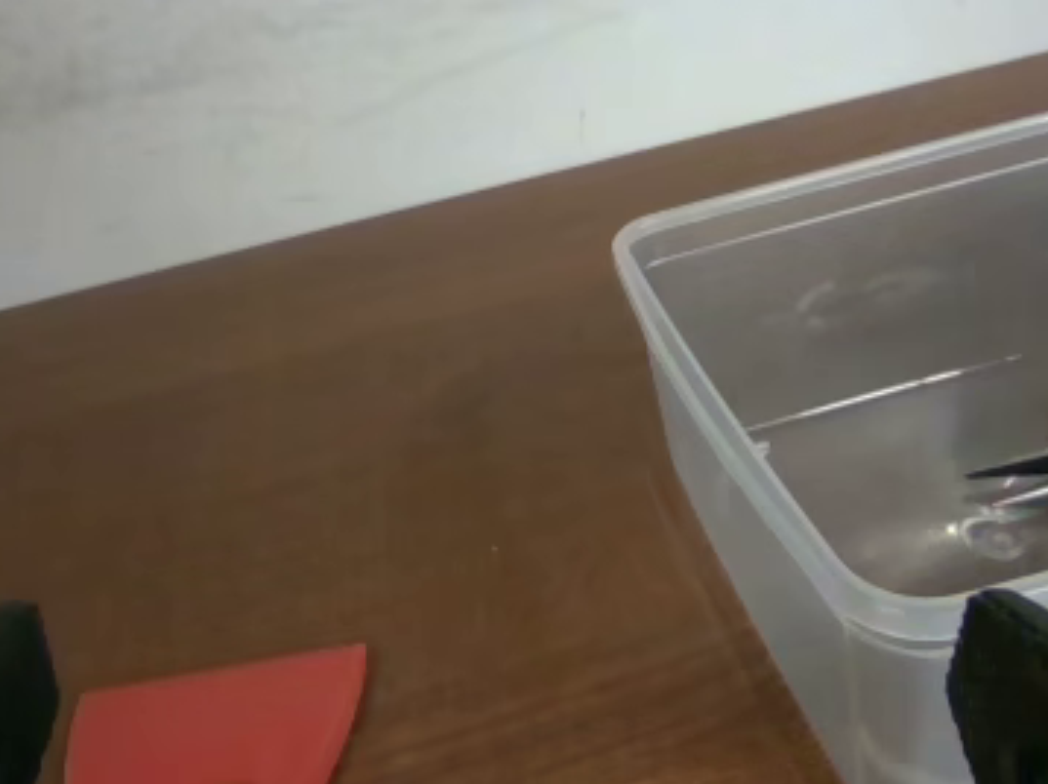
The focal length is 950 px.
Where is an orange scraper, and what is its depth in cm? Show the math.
Position in the image: (235, 729)
Edges: (65, 781), (345, 735)
Size in the image = √((345 − 65)² + (781 − 735)²) = 284 px
True size ≈ 8.4 cm
Distance from the camera = focal length × true size ÷ size in the image = 950 × 8.4 ÷ 284 = 28.1 cm
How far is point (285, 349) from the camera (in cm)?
50.0
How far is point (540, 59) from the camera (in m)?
0.60
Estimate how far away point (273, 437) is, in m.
0.43
